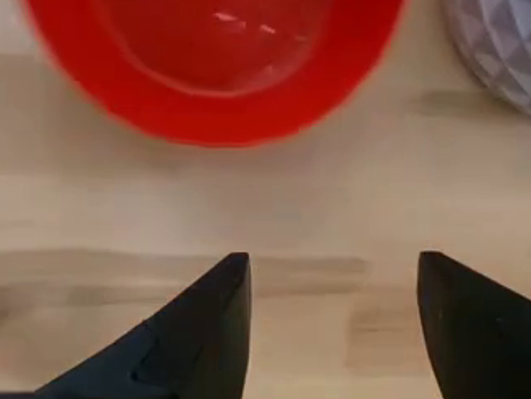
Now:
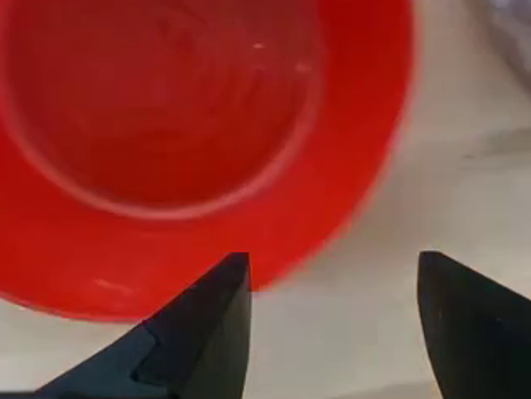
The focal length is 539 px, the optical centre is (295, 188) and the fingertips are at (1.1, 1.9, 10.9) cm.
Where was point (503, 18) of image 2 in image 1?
[457, 10]
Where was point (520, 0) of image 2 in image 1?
out of view
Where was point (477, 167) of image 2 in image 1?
[414, 110]
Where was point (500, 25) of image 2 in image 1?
[455, 15]
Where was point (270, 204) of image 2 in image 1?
[256, 104]
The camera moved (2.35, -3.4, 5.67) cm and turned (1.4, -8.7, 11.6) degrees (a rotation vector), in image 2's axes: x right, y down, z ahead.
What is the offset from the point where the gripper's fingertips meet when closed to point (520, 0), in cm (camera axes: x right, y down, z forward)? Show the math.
Match in image 1: out of view, so can't triangulate
Estimated depth ≈ 12.9 cm
Right of the camera = (x - centre x) × depth / focal length = (520 - 295) × 12.9 / 539 = 5.4 cm
Down from the camera = (y - centre y) × depth / focal length = (0 - 188) × 12.9 / 539 = -4.5 cm
Offset = (right, down, depth) - fingertips = (5.4, -4.5, 12.9) - (1.1, 1.9, 10.9) = (4.3, -6.4, 2.0) cm
Would the fingertips close on that exact spot? no
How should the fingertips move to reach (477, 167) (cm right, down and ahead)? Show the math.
Match in image 1: (414, 110)
Lens distortion: small
With the camera's turn undone = (414, 110) rotated by (-1.4, 8.7, -11.6) degrees = (484, 89)
Disparity in y = 89 - 167 = -78 px
Pixels from centre = 89 - 188 = -99 px
Depth = (focal length × move down - pixels from centre × move ahead) / disparity = (539 × (-3.4) - (-99) × 5.67) / (-78) = (-1832.6 - (-561.33)) / (-78) = -1271.27 / (-78) = 16.3 cm
Right of the camera = (x - centre x) × depth / focal length = (477 - 295) × 16.3 / 539 = 5.5 cm
Down from the camera = (y - centre y) × depth / focal length = (167 - 188) × 16.3 / 539 = -0.6 cm
Offset = (right, down, depth) - fingertips = (5.5, -0.6, 16.3) - (1.1, 1.9, 10.9) = (4.4, -2.5, 5.4) cm
Would the fingertips close on that exact spot? no
